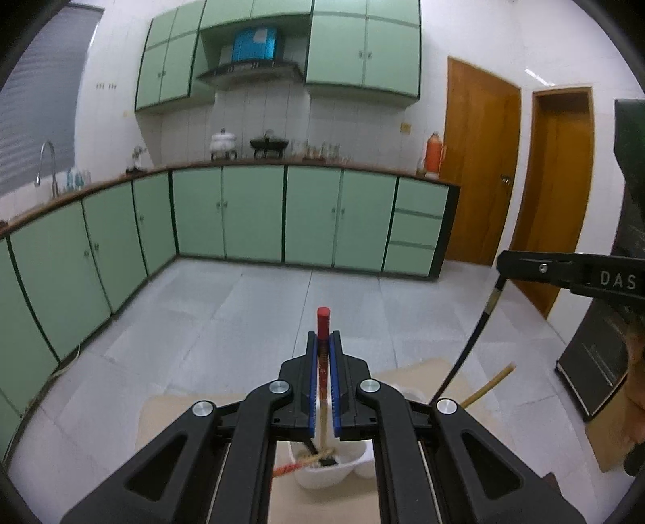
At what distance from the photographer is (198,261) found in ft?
6.104

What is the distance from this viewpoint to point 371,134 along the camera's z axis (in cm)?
181.5

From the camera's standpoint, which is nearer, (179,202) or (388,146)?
(179,202)

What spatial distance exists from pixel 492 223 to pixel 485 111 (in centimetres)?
114.4

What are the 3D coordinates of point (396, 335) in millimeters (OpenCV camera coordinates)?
(403, 331, 1279)

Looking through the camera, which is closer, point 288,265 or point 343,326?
point 343,326

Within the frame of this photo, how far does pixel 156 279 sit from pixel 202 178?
825 millimetres

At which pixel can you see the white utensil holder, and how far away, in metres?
(339,470), 0.177 metres

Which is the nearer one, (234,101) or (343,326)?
(343,326)

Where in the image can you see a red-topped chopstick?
(323, 319)

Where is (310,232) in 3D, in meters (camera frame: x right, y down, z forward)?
(-0.080, -0.293, 1.712)

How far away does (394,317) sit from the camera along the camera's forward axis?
1.418 meters

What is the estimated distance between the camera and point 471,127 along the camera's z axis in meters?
1.651

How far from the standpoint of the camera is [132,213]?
1221mm

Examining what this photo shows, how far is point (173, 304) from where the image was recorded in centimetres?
133.5

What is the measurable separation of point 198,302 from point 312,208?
0.965 m

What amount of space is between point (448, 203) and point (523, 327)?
108.0 cm

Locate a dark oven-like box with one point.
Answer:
[597, 355]

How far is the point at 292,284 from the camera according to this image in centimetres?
167.0

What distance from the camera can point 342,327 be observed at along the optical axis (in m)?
1.311
